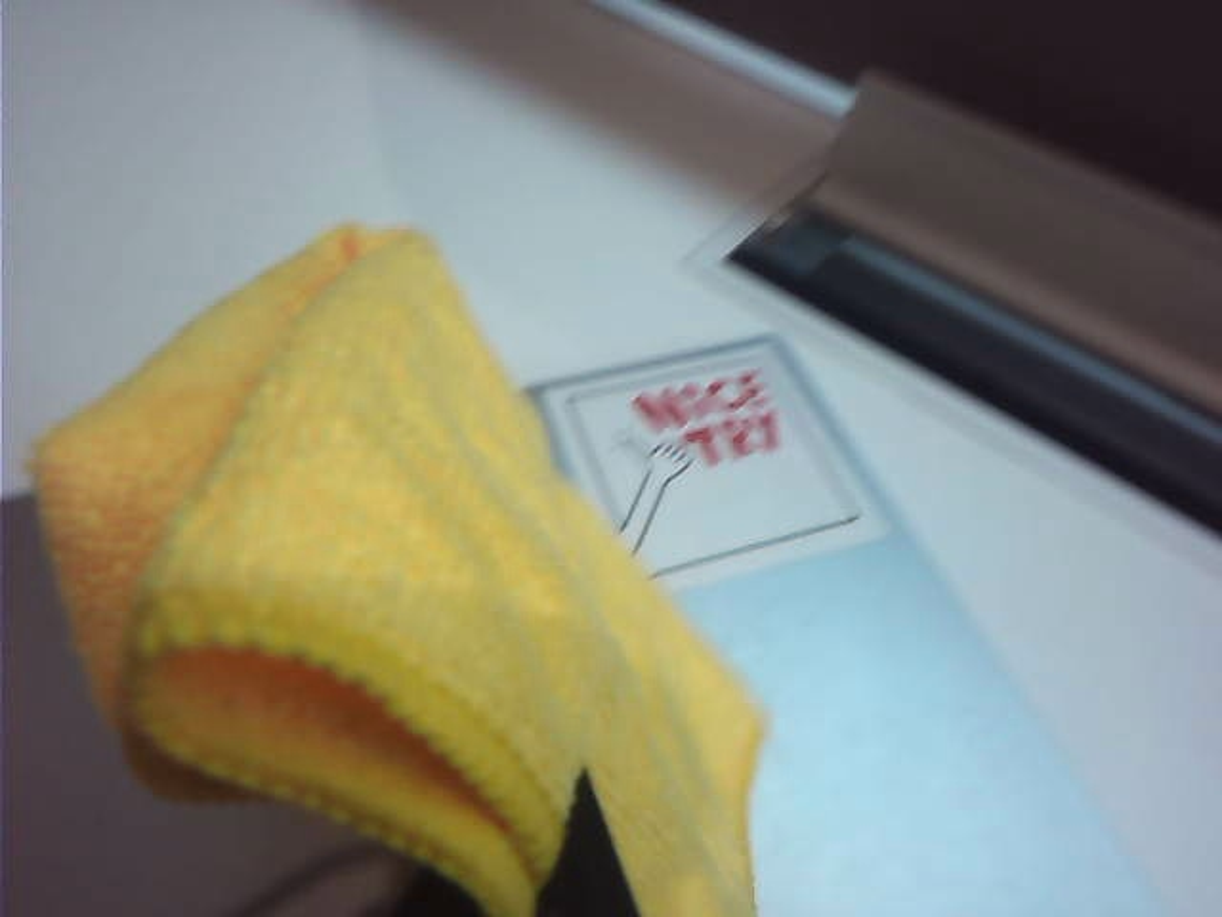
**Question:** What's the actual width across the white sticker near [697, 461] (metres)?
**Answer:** ~0.088 metres

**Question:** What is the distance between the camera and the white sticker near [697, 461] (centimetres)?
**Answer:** ~29.0 centimetres

